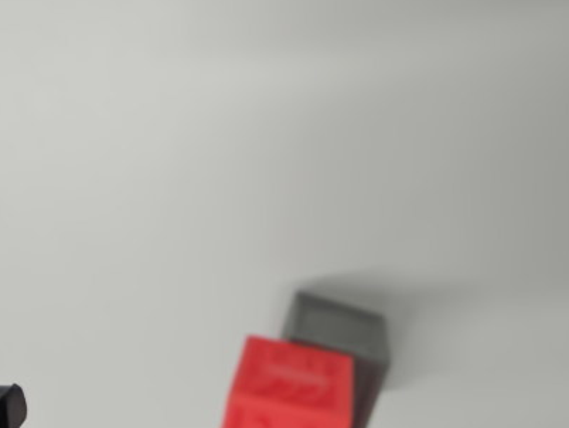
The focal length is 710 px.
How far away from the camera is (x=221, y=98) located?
37.2 centimetres

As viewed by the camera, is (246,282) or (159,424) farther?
(159,424)

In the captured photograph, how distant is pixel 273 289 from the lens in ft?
1.32

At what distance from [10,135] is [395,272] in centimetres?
21.7

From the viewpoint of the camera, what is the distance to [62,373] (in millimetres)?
430

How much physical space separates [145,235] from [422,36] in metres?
0.18

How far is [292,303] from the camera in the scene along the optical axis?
395 millimetres

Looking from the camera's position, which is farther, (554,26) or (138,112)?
(138,112)

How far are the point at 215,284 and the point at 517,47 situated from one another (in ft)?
0.67

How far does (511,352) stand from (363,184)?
132 mm

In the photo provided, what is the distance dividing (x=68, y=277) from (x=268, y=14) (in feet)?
0.60

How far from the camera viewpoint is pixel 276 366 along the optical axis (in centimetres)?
33.2

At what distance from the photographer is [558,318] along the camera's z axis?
1.298 feet

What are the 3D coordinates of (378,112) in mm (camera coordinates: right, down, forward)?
(49, -52, 368)

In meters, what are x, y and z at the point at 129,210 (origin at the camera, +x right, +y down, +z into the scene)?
(-0.084, -0.002, 0.395)

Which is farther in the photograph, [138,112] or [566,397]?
[566,397]

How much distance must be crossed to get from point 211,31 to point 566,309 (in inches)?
9.60

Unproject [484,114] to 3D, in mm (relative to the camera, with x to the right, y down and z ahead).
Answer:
(103, -51, 364)

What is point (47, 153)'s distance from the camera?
1.273 ft

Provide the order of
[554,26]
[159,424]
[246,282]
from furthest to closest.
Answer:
[159,424] → [246,282] → [554,26]

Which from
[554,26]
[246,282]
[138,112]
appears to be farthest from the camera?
[246,282]

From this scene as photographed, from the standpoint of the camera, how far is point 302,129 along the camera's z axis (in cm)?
37.3

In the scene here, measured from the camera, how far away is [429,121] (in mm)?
367
